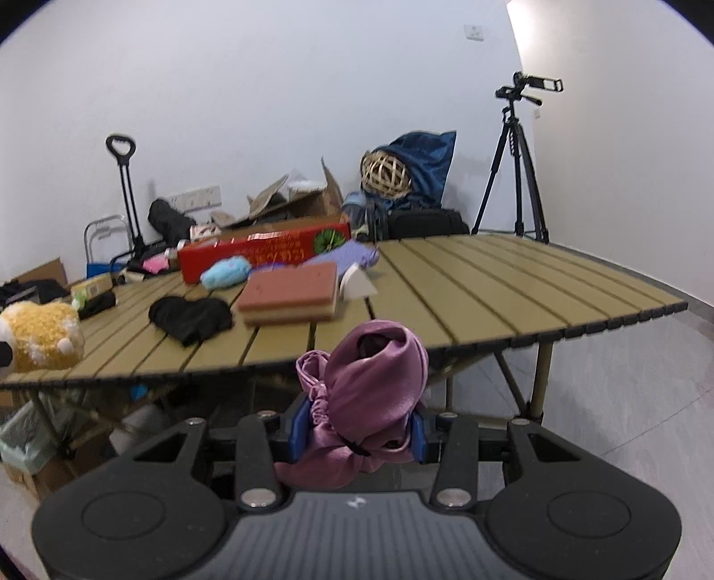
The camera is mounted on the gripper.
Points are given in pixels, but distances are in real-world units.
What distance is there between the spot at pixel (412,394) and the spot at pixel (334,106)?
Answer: 134.1 cm
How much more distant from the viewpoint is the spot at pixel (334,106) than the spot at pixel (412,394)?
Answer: 100.4 cm
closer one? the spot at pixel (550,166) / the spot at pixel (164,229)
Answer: the spot at pixel (164,229)
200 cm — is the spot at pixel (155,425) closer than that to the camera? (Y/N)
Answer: Y
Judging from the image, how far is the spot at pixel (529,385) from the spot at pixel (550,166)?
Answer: 227.9 cm
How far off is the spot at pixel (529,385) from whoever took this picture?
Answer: 96.3 cm
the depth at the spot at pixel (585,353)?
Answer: 106.7 cm
